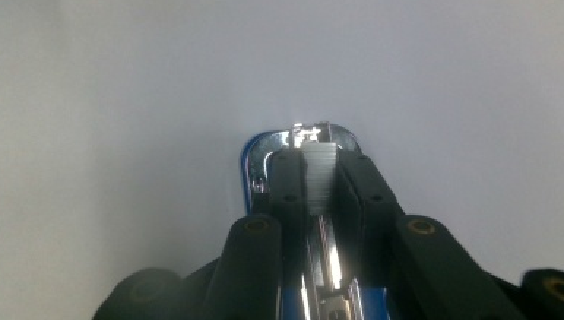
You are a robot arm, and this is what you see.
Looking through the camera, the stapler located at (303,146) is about 3.9 in away.
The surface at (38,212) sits 5.8 in from the camera.
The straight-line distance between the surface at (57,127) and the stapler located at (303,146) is 5.1 in.
